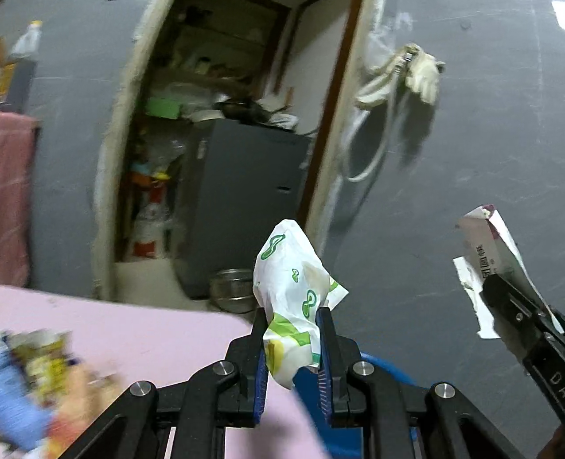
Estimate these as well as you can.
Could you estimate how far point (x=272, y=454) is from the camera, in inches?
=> 6.8 in.
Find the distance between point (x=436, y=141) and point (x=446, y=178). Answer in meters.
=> 0.127 m.
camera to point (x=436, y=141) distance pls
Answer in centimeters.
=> 69.9 cm.
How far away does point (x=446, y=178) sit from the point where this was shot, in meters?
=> 0.667 m.
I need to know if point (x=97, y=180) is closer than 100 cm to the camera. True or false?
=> True.
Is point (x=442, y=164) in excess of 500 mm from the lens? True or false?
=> True.
